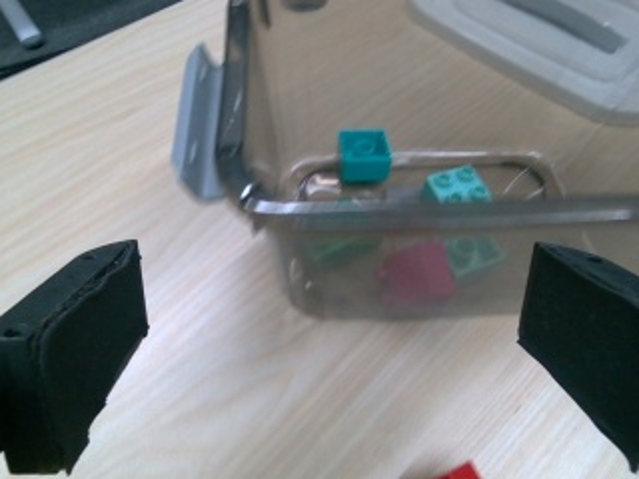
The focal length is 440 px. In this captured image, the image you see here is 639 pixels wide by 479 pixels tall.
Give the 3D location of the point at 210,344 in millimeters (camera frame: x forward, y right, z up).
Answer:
(246, -63, -60)

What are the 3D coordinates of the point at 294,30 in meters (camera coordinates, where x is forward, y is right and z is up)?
(0.239, -0.014, 0.115)

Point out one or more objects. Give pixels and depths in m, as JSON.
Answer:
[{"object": "bin wall", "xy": [468, 214], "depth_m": 0.140}, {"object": "teal brick", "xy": [364, 154], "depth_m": 0.295}]

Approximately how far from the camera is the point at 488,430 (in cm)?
22.7

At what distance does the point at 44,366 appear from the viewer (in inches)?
2.33

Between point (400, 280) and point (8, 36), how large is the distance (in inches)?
70.28

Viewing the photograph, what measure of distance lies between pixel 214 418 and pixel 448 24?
0.265 metres

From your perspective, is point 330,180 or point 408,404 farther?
point 330,180

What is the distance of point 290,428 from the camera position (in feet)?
0.735

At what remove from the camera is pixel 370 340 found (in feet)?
0.822

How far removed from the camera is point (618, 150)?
0.333 metres

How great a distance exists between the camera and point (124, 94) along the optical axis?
358mm

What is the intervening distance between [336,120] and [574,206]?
18.3cm

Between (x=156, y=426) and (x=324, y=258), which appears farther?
(x=156, y=426)

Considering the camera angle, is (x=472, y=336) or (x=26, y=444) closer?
(x=26, y=444)

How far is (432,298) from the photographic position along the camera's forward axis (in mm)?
233

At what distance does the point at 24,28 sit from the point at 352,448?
1734 millimetres

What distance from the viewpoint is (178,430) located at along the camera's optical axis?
22.1 centimetres
